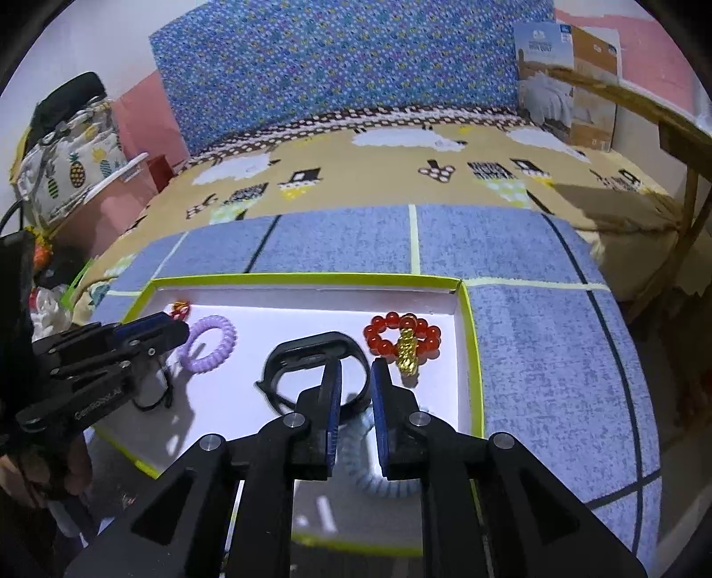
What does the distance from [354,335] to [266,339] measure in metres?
0.064

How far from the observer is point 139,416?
0.151 m

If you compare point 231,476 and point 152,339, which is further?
point 152,339

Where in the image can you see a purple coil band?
[209, 343]

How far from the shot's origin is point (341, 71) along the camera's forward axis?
0.879m

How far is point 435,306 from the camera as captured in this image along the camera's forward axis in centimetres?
17.7

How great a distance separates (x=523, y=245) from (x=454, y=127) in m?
0.825

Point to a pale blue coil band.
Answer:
(378, 471)

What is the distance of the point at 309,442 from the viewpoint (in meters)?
0.071

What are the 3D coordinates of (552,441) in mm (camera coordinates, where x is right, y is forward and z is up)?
(112, 109, -81)

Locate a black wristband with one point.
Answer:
(312, 369)

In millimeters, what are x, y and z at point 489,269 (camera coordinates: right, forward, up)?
(110, 204, 24)

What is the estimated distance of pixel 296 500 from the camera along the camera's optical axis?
113 mm

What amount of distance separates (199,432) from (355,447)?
0.341ft

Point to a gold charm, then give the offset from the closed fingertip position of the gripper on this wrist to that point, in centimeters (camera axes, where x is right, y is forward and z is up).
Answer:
(401, 338), offset (2.4, 1.5, 1.5)

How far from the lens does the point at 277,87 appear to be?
92.4cm

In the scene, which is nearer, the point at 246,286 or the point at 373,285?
the point at 373,285

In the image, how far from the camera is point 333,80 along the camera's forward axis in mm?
912

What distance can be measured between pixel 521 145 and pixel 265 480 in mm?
938

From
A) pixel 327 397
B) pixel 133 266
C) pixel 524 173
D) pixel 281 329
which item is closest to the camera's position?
pixel 327 397

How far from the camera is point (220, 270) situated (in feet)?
0.852
